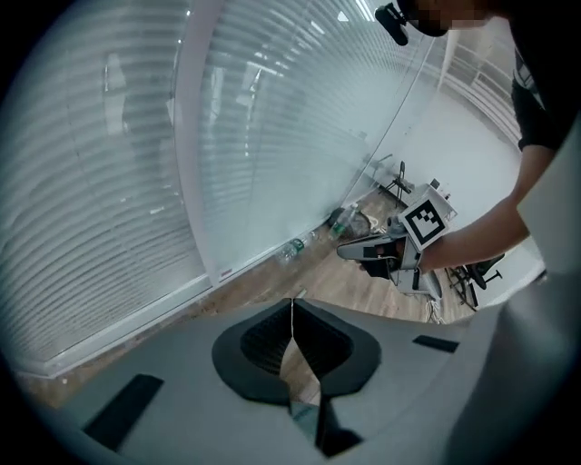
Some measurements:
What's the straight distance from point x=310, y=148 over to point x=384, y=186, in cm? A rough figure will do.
327 centimeters.
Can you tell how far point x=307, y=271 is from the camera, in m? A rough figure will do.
0.78 meters.
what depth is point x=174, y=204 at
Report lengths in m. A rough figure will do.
0.22 meters.
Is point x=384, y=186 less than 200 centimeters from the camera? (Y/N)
N.
